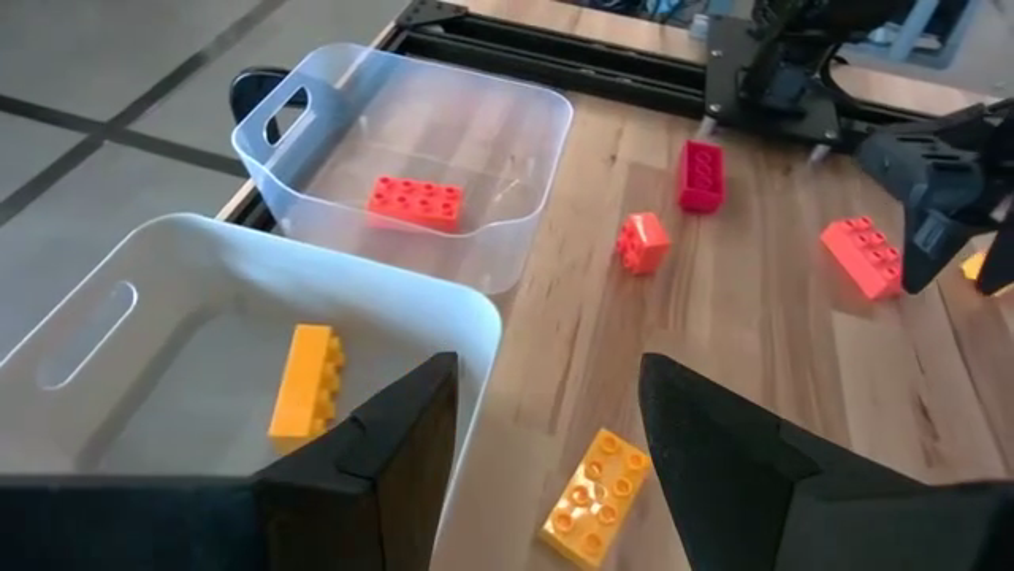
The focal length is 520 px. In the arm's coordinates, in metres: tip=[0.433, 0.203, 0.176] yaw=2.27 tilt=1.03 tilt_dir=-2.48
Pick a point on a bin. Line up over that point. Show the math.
Bin: pixel (189, 302)
Where the gripper would land: (508, 565)
Gap right in the image ≈ -0.189 m
Gap up in the image ≈ 0.128 m
Image right, in the arm's axes = (cos(yaw), sin(yaw)) = (cos(2.27), sin(2.27)) = (-0.644, 0.765)
Image up, in the arm's axes = (-sin(yaw), cos(yaw)) = (-0.765, -0.644)
Move = gap right × image right + gap up × image up = -0.189 × (-0.644, 0.765) + 0.128 × (-0.765, -0.644) = (0.024, -0.227) m
New position = tip + move = (0.433, 0.203) + (0.024, -0.227) = (0.457, -0.024) m
Distance to move = √(0.024² + (-0.227)²) = 0.228 m
Already lined up (within 0.02 m)? 0.228 ≥ 0.02, so no
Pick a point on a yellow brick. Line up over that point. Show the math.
Yellow brick: pixel (306, 381)
Where the gripper would land: (508, 565)
Gap right in the image ≈ -0.107 m
Gap up in the image ≈ 0.077 m
Image right, in the arm's axes = (cos(yaw), sin(yaw)) = (cos(2.27), sin(2.27)) = (-0.644, 0.765)
Image up, in the arm's axes = (-sin(yaw), cos(yaw)) = (-0.765, -0.644)
Move = gap right × image right + gap up × image up = -0.107 × (-0.644, 0.765) + 0.077 × (-0.765, -0.644) = (0.010, -0.131) m
New position = tip + move = (0.433, 0.203) + (0.010, -0.131) = (0.443, 0.072) m
Distance to move = √(0.010² + (-0.131)²) = 0.131 m
Already lined up (within 0.02 m)? 0.131 ≥ 0.02, so no
